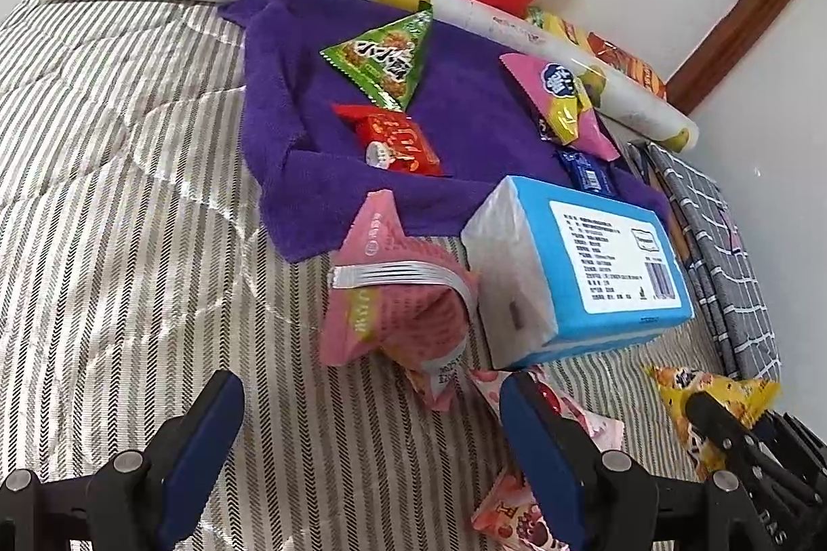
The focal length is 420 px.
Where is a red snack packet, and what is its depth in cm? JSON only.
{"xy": [403, 297], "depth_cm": 15.4}
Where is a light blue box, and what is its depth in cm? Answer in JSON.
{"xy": [580, 272], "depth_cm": 18.7}
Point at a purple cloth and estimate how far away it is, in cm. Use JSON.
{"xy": [305, 159], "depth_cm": 18.2}
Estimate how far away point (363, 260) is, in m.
0.163
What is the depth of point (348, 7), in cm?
29.6
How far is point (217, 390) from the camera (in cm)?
10.1
